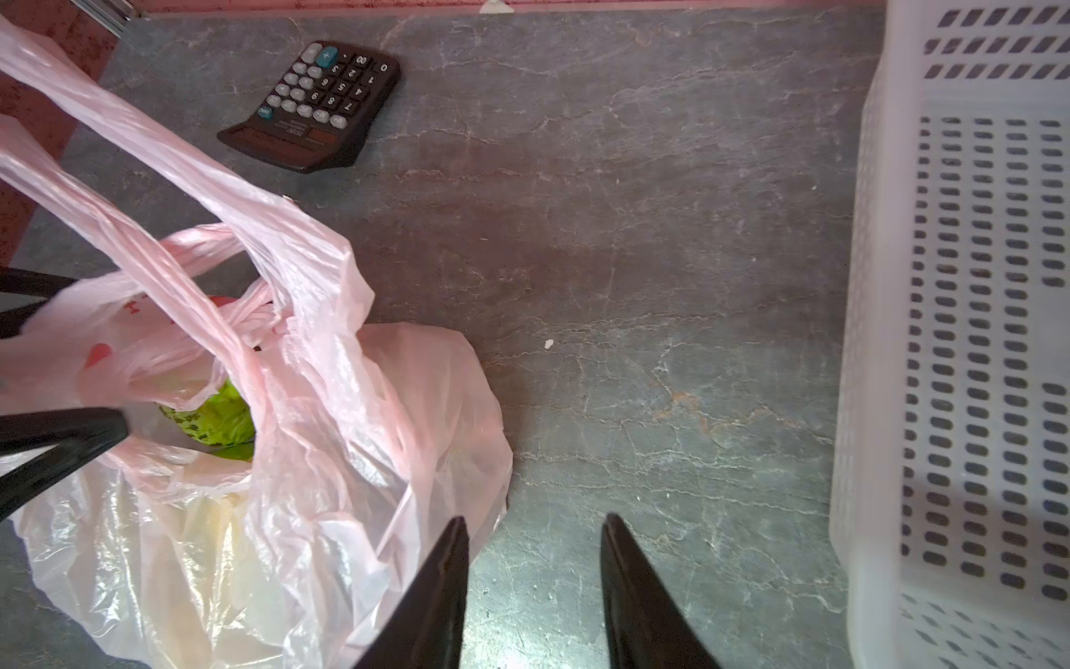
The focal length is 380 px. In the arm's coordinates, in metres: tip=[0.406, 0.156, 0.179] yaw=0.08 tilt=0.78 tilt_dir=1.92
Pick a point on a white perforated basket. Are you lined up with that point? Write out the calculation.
White perforated basket: pixel (954, 347)
Where the gripper would land if lowered vertically: (587, 477)
Gap right in the picture ~ 0.211 m
Gap up in the picture ~ 0.068 m
Picture right, in the arm's axes = (cos(yaw), sin(yaw)) = (cos(0.08), sin(0.08)) = (0.997, 0.080)
Picture up, in the arm's axes = (-sin(yaw), cos(yaw)) = (-0.080, 0.997)
Move = gap right * picture right + gap up * picture up = 0.211 * (0.997, 0.080) + 0.068 * (-0.080, 0.997) = (0.205, 0.085) m
Goal = tip + move = (0.406, 0.156) + (0.205, 0.085) = (0.611, 0.241) m
Length of the move = sqrt(0.205**2 + 0.085**2) = 0.222 m
Lined up (within 0.02 m)? 0.222 >= 0.02, so no
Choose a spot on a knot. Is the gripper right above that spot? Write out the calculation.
Knot: pixel (261, 318)
Where the gripper would land if lowered vertically: (587, 477)
Gap right in the picture ~ -0.108 m
Gap up in the picture ~ 0.066 m
Picture right, in the arm's axes = (cos(yaw), sin(yaw)) = (cos(0.08), sin(0.08)) = (0.997, 0.080)
Picture up, in the arm's axes = (-sin(yaw), cos(yaw)) = (-0.080, 0.997)
Move = gap right * picture right + gap up * picture up = -0.108 * (0.997, 0.080) + 0.066 * (-0.080, 0.997) = (-0.113, 0.057) m
Goal = tip + move = (0.406, 0.156) + (-0.113, 0.057) = (0.293, 0.213) m
Length of the move = sqrt((-0.113)**2 + 0.057**2) = 0.127 m
Lined up (within 0.02 m)? 0.127 >= 0.02, so no
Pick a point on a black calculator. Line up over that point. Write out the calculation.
Black calculator: pixel (312, 110)
Where the gripper would land if lowered vertically: (587, 477)
Gap right in the picture ~ -0.237 m
Gap up in the picture ~ 0.300 m
Picture right, in the arm's axes = (cos(yaw), sin(yaw)) = (cos(0.08), sin(0.08)) = (0.997, 0.080)
Picture up, in the arm's axes = (-sin(yaw), cos(yaw)) = (-0.080, 0.997)
Move = gap right * picture right + gap up * picture up = -0.237 * (0.997, 0.080) + 0.300 * (-0.080, 0.997) = (-0.260, 0.280) m
Goal = tip + move = (0.406, 0.156) + (-0.260, 0.280) = (0.146, 0.436) m
Length of the move = sqrt((-0.260)**2 + 0.280**2) = 0.382 m
Already lined up (within 0.02 m)? 0.382 >= 0.02, so no
